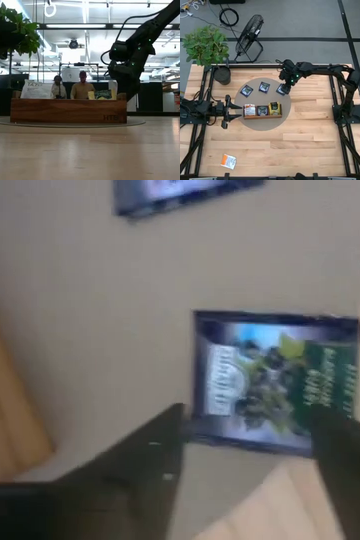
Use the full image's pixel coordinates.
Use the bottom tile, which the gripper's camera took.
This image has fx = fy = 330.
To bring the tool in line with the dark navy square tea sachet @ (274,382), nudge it right.
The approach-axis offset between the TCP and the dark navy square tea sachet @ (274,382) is 0.045 metres.
